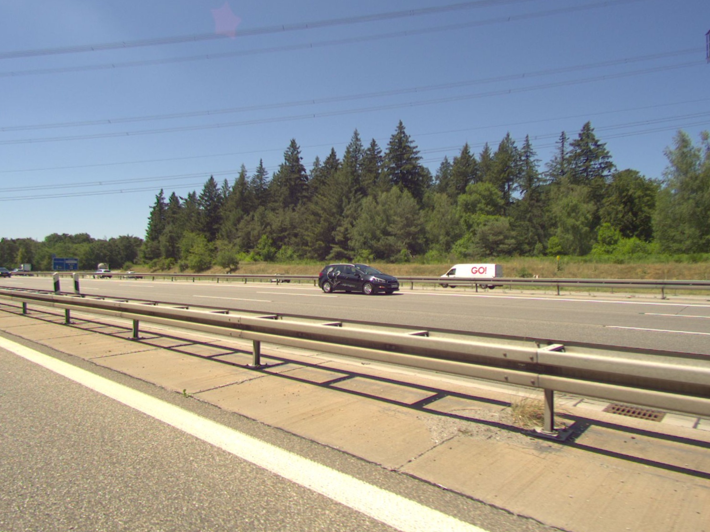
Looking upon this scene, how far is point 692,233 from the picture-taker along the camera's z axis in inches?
2159

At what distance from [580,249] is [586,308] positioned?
56467 millimetres

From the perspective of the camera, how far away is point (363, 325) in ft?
37.4

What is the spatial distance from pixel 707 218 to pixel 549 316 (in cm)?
5467

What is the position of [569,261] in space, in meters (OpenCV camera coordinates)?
(25.40, -0.46, 57.75)

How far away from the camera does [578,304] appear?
16.6 metres

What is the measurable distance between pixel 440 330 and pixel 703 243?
190ft

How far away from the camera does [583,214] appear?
2616 inches

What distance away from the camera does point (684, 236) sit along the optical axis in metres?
55.8

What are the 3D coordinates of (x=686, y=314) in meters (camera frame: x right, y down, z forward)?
(8.94, 1.28, 13.36)

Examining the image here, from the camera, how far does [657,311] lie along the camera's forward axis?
14205 millimetres

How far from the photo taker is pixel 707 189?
181ft

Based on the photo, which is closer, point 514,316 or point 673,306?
point 514,316

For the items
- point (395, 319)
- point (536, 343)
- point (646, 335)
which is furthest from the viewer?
point (395, 319)

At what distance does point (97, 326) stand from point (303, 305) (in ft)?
23.7

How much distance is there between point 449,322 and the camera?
1198 centimetres

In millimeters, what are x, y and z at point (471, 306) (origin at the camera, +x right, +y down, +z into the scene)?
(3864, 1307, 16048)

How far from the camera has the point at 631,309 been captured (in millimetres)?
14634

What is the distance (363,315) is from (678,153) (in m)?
58.9

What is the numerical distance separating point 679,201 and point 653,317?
53.5 m

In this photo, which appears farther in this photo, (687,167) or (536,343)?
(687,167)

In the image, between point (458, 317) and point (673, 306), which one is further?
point (673, 306)

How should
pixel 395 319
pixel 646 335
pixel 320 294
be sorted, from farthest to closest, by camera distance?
1. pixel 320 294
2. pixel 395 319
3. pixel 646 335
